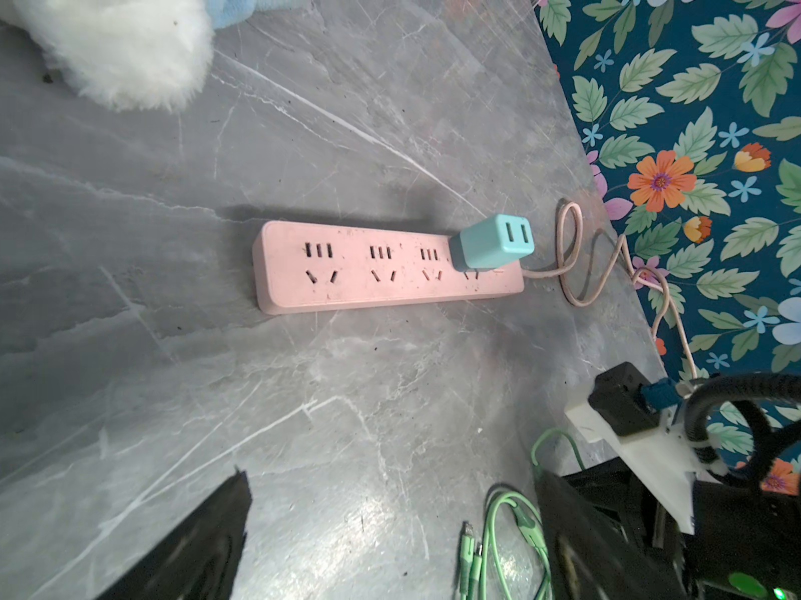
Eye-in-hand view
Prompt: If the pink power strip rolls and bumps the teal charger block located at [498, 240], does the teal charger block located at [498, 240] get pushed left or right as the camera sees it?
Response: right

Prompt: To widen the gap between the pink power strip and the teal charger block located at [498, 240] by moving only the pink power strip, should it be shoved right or left in the image?
Response: left

